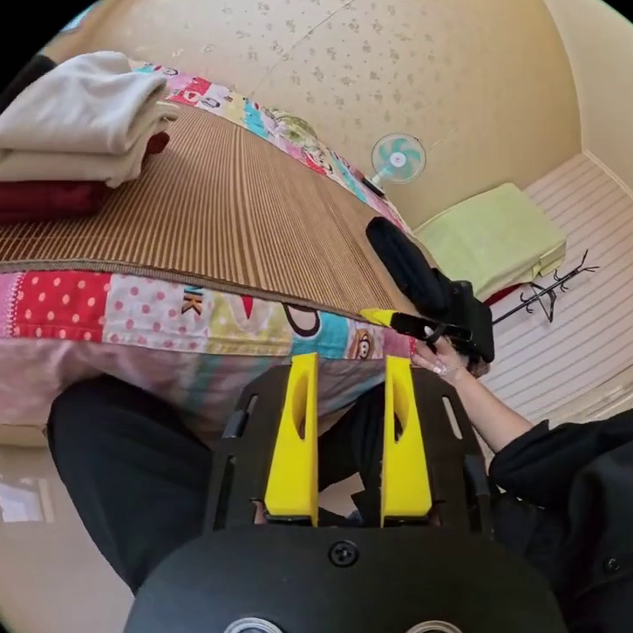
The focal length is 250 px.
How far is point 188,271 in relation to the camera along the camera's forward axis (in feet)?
0.877

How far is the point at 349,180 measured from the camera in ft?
4.251

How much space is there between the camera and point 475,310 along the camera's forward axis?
831mm

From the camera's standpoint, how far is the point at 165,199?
1.039ft

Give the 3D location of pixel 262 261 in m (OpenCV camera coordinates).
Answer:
(-0.081, -0.083, 0.369)

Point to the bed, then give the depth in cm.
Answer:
(221, 195), 41.4 cm

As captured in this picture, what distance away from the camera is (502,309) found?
2.007 metres

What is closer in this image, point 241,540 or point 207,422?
point 241,540

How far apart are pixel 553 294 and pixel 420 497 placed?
2.647 meters

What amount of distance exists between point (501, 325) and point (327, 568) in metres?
2.736

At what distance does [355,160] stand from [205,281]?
1.834 meters

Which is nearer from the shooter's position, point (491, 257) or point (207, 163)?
point (207, 163)

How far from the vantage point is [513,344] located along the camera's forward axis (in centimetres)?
195.5

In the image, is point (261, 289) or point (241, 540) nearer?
point (241, 540)

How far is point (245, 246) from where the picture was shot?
1.199ft

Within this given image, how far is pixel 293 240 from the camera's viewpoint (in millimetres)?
479

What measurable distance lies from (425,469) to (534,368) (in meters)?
2.698

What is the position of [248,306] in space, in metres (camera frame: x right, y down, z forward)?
(-0.084, -0.014, 0.305)
